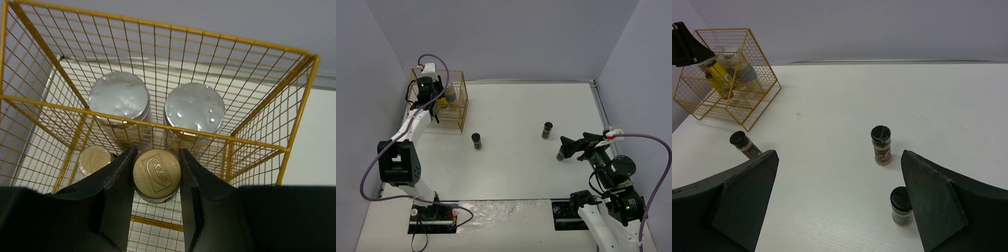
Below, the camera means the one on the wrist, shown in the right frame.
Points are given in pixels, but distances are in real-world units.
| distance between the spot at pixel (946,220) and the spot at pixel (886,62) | 72.7 cm |
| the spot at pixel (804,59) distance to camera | 87.4 cm |
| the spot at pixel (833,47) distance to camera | 78.4 cm |
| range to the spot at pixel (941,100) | 56.7 cm |
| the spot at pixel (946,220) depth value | 8.5 cm |
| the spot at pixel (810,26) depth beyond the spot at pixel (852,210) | 30.4 cm |
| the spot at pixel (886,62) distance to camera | 74.9 cm |
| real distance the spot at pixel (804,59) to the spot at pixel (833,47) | 15.6 cm |
